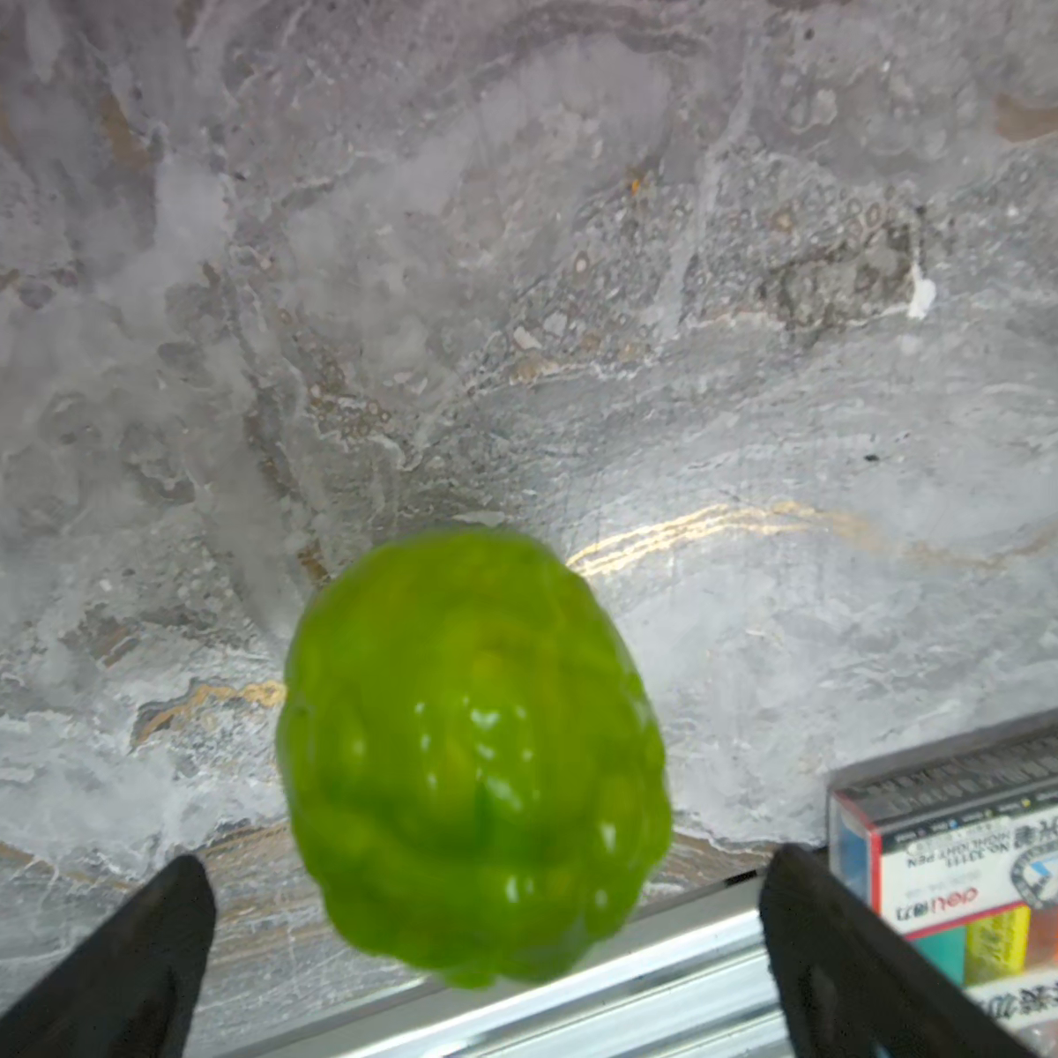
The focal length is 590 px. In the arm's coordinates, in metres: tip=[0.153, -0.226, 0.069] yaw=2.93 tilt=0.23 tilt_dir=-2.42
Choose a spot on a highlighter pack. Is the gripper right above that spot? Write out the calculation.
Highlighter pack: pixel (1002, 851)
Where the gripper would land: (480, 887)
Gap right in the picture ≈ 0.155 m
Gap up in the picture ≈ -0.049 m, after correcting for the viewing angle (in raw pixels, the point is above the landing spot)
Picture right, in the arm's axes = (cos(yaw), sin(yaw)) = (cos(2.93), sin(2.93)) = (-0.978, 0.210)
Picture up, in the arm's axes = (-sin(yaw), cos(yaw)) = (-0.210, -0.978)
Move = gap right * picture right + gap up * picture up = 0.155 * (-0.978, 0.210) + (-0.049) * (-0.210, -0.978) = (-0.141, 0.080) m
Target = tip + move = (0.153, -0.226) + (-0.141, 0.080) = (0.012, -0.146) m
Length of the move = sqrt((-0.141)^2 + 0.080^2) = 0.162 m
Lined up (within 0.02 m)? 0.162 >= 0.02, so no
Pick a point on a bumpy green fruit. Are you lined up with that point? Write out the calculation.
Bumpy green fruit: pixel (470, 759)
Where the gripper would land: (480, 887)
Gap right in the picture ≈ -0.003 m
Gap up in the picture ≈ 0.026 m
Picture right, in the arm's axes = (cos(yaw), sin(yaw)) = (cos(2.93), sin(2.93)) = (-0.978, 0.210)
Picture up, in the arm's axes = (-sin(yaw), cos(yaw)) = (-0.210, -0.978)
Move = gap right * picture right + gap up * picture up = -0.003 * (-0.978, 0.210) + 0.026 * (-0.210, -0.978) = (-0.003, -0.026) m
Target = tip + move = (0.153, -0.226) + (-0.003, -0.026) = (0.150, -0.252) m
Length of the move = sqrt((-0.003)^2 + (-0.026)^2) = 0.026 m
Lined up (within 0.02 m)? 0.026 >= 0.02, so no
